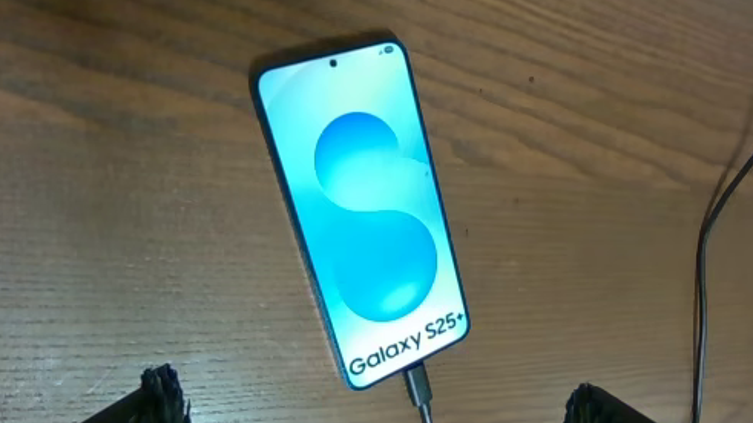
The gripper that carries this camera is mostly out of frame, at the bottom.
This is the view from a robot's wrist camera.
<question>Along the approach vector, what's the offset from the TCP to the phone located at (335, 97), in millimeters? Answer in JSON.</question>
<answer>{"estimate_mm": 154}</answer>
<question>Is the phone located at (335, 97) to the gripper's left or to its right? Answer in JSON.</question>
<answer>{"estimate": "left"}</answer>
